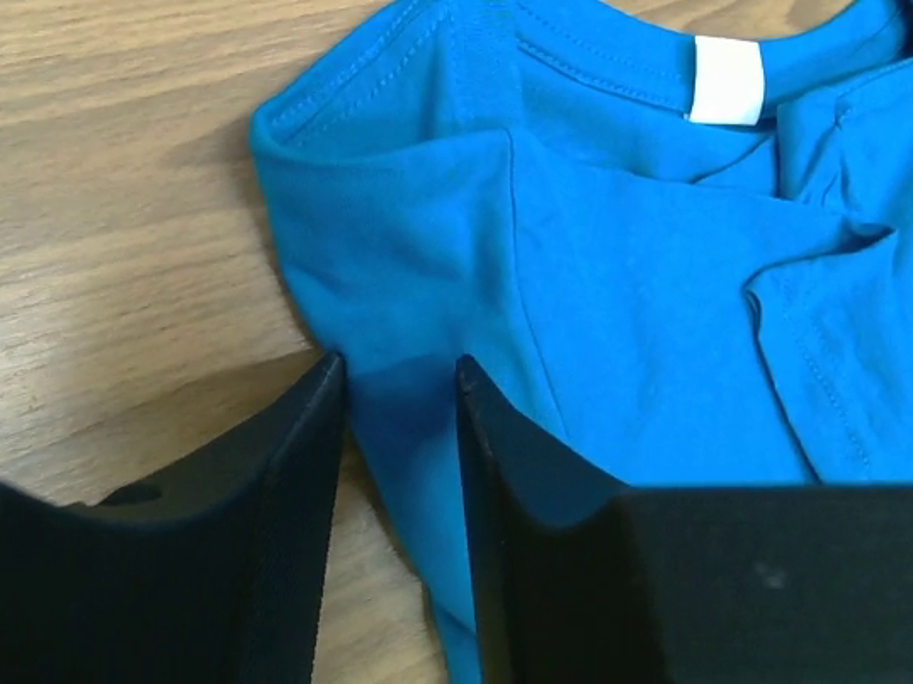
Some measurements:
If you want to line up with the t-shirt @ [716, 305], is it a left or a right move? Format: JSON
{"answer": "right"}
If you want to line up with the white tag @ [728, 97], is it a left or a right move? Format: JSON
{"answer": "right"}
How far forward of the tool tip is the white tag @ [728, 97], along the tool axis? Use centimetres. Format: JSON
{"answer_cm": 7.8}
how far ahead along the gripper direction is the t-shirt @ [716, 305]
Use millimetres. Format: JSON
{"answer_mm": 33}
